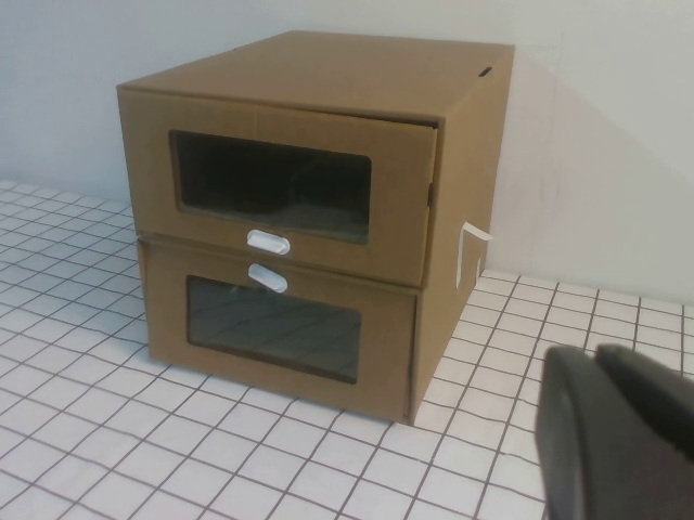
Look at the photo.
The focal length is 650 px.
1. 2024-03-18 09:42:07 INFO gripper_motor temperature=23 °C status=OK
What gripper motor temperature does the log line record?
The log line records a gripper motor temperature of 23 °C.
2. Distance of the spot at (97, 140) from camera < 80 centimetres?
Nope
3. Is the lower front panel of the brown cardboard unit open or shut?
It is shut.
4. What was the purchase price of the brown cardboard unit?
The photo cannot show its price.
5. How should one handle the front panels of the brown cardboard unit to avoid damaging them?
One should pull gently on the white handles, as cardboard can bend or tear under force.
